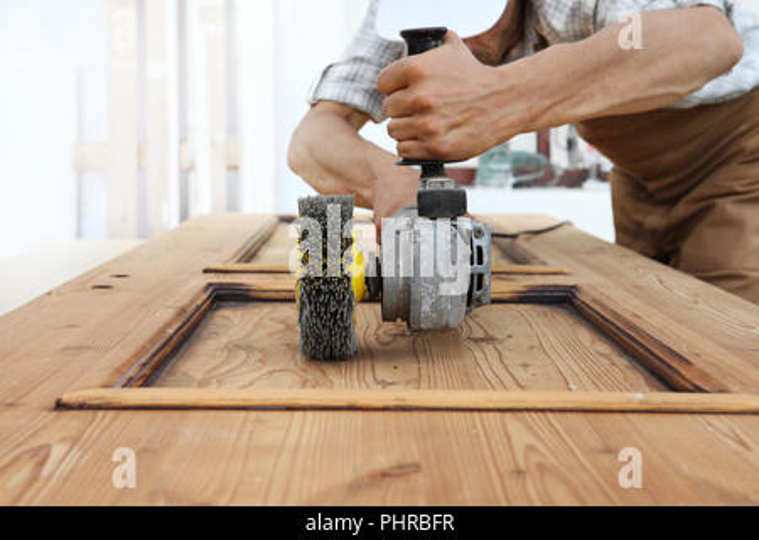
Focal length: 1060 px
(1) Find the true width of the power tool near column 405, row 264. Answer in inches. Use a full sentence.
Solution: To fit around the power tool near column 405, row 264, the fingers should spread 5.9 inches.
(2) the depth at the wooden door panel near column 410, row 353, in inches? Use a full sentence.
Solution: The wooden door panel near column 410, row 353 is at a depth of 34.3 inches.
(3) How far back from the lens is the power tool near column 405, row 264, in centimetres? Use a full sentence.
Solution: Measured from the camera, the power tool near column 405, row 264 is 83.4 centimetres away.
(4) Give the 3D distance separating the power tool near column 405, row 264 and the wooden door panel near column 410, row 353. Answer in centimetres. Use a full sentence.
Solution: Measured point to point, the power tool near column 405, row 264 and the wooden door panel near column 410, row 353 are 8.3 centimetres apart.
